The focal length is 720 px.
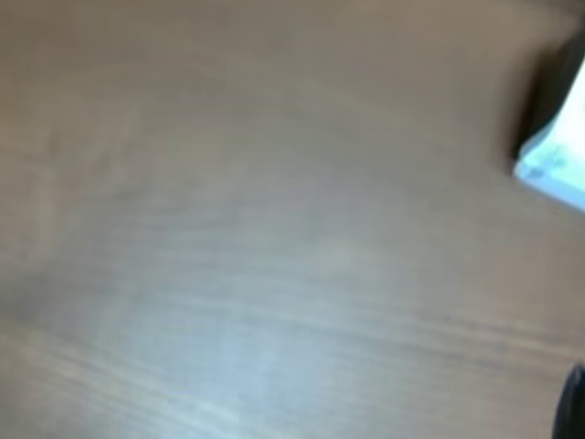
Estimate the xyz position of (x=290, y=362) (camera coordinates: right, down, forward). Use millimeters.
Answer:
(-3, 88, 458)

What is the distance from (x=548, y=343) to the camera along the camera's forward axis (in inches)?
20.02

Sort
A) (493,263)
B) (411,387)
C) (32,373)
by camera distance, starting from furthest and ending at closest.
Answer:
1. (493,263)
2. (411,387)
3. (32,373)

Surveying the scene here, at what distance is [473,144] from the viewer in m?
0.531

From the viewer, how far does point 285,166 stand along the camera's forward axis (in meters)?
0.489

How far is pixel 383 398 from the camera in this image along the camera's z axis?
1.537 ft

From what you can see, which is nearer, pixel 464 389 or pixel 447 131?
pixel 464 389

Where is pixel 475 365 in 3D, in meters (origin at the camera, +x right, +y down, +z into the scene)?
(0.114, 0.091, 0.491)

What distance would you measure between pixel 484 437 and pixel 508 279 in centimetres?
10.4

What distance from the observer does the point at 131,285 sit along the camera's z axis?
44.1 cm

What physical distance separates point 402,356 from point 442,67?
0.211 metres

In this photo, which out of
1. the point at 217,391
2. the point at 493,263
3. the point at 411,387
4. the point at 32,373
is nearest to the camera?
the point at 32,373

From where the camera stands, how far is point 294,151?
1.617ft

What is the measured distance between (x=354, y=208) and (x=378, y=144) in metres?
0.051

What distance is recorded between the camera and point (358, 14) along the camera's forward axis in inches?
21.01

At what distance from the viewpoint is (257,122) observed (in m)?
0.491

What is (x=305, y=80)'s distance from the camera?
509mm

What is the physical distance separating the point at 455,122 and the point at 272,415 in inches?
9.56

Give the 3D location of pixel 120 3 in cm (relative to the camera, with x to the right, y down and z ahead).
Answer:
(-12.1, -15.3, 48.5)

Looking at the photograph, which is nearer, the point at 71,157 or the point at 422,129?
the point at 71,157

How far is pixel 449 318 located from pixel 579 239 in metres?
0.116

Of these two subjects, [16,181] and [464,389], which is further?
[464,389]

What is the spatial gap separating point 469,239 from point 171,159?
208mm
